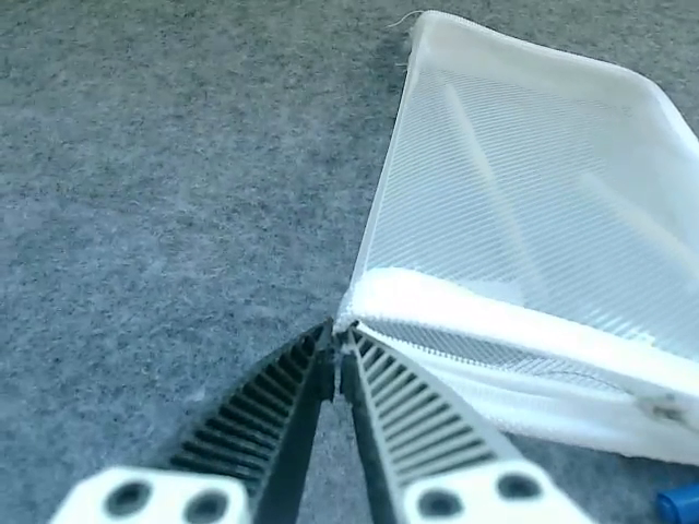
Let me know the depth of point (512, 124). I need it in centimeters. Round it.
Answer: 27 centimeters.
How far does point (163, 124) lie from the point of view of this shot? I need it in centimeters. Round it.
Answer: 29 centimeters.
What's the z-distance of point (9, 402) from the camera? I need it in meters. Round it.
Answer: 0.20 meters.
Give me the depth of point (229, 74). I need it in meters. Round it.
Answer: 0.31 meters.
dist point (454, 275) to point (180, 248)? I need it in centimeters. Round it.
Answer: 14 centimeters.
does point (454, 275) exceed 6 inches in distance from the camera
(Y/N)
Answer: Y.
